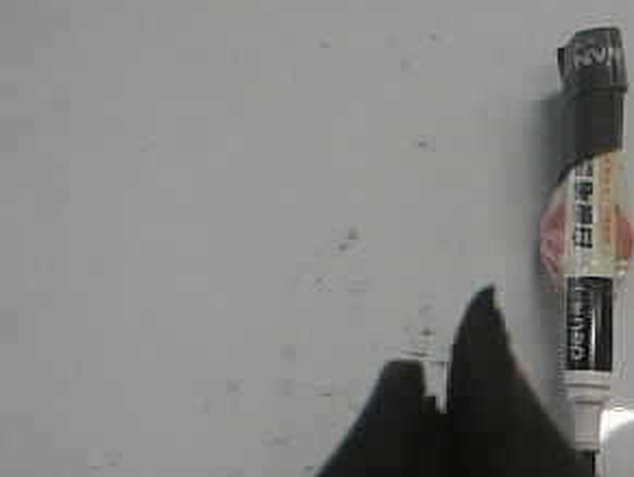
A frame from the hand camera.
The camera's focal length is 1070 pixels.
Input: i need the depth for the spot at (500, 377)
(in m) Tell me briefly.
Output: 0.109m, roughly.
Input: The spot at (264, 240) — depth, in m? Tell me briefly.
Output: Roughly 0.362m.
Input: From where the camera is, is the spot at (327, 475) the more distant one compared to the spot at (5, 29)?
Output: No.
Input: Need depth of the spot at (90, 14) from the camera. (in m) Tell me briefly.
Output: Estimated at 0.391m.
